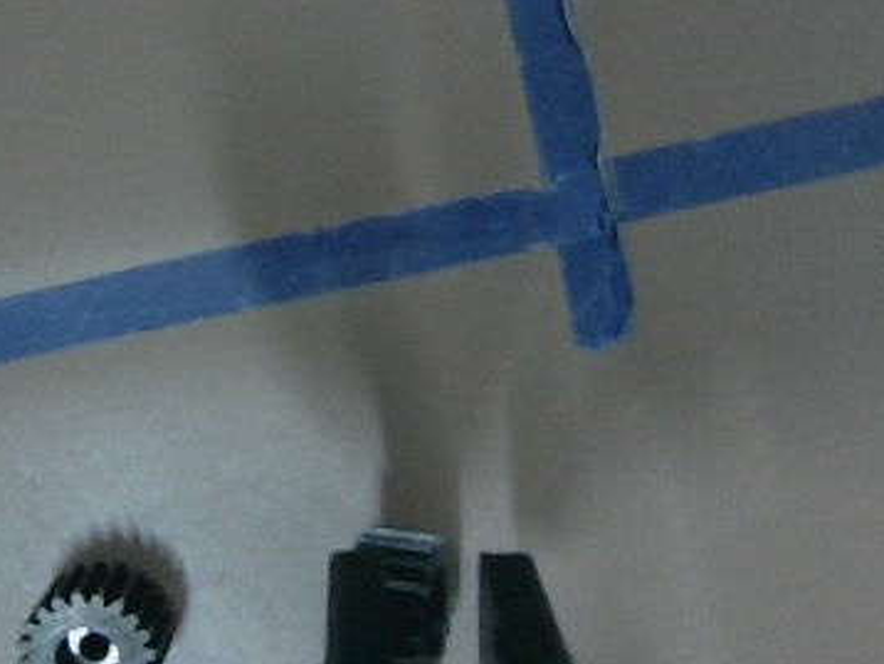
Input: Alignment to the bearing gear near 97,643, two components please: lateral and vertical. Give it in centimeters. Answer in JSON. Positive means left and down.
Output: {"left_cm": 5.0, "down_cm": 1.0}
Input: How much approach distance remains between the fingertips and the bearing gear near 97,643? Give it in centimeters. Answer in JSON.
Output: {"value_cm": 1.5}
